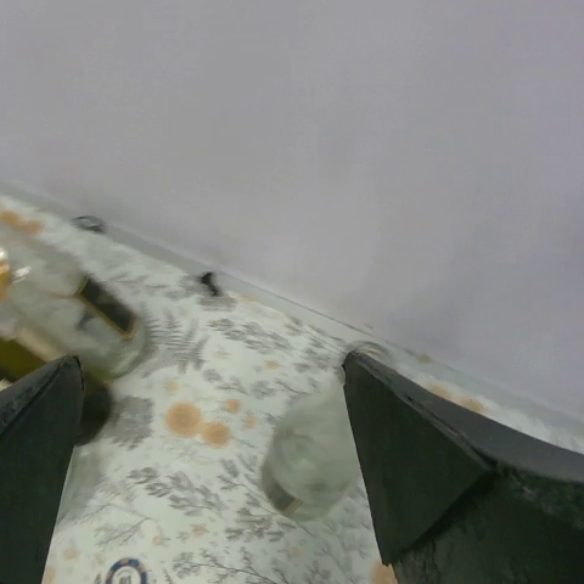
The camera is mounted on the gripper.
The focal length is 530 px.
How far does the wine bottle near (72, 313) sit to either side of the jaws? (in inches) 6 in left to line up with the wine bottle near (72, 313).
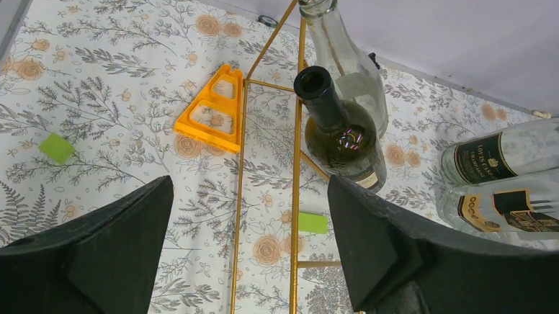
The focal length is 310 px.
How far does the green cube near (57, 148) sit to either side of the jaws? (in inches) 9 in left to line up with the green cube near (57, 148).
